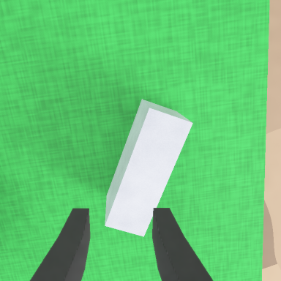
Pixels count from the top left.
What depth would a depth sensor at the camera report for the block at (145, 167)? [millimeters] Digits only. 196
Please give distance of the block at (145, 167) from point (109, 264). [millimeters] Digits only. 151
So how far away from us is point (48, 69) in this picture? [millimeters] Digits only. 216
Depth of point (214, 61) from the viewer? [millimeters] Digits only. 229
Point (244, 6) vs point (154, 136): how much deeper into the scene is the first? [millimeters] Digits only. 30
